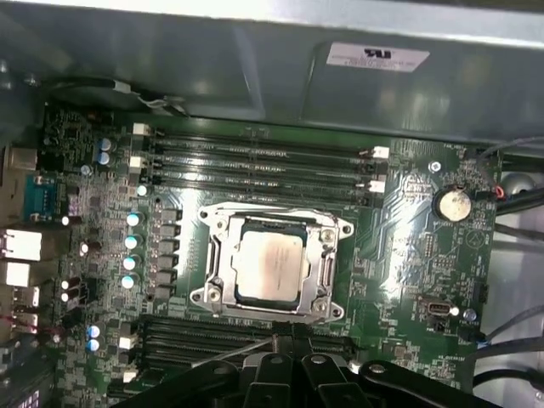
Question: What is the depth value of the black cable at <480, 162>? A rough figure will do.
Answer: 9 inches

